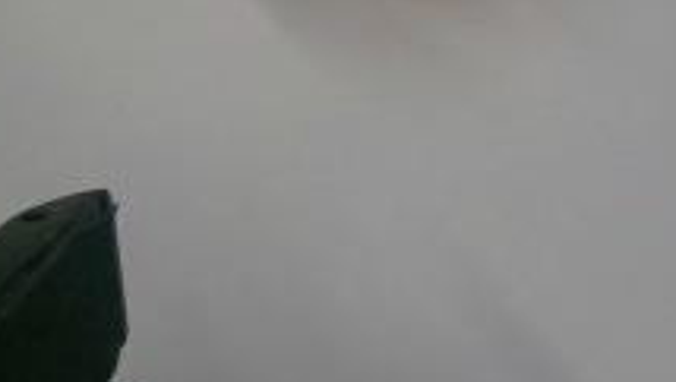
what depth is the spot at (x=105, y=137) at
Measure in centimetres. 23.0 cm
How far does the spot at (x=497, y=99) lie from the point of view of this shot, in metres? 0.273 m
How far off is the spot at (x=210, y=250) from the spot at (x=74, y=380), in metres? 0.134 m
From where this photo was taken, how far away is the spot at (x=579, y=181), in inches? 10.1 in
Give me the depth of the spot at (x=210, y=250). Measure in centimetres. 21.3 cm
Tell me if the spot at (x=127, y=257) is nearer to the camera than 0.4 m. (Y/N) Y
